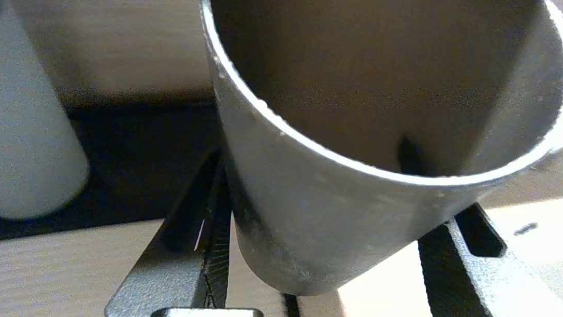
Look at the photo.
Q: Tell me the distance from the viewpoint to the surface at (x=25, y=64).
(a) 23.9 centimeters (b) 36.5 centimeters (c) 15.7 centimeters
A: (c)
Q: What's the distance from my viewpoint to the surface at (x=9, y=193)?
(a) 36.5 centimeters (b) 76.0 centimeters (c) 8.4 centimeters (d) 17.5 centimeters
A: (d)
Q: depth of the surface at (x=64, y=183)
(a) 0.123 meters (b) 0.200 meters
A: (b)
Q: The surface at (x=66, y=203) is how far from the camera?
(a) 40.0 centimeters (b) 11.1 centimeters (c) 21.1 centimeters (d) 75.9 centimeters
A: (c)
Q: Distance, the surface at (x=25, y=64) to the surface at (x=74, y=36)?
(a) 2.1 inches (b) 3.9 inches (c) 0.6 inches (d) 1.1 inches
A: (b)
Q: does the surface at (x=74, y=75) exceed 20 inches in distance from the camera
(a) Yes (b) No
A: (b)
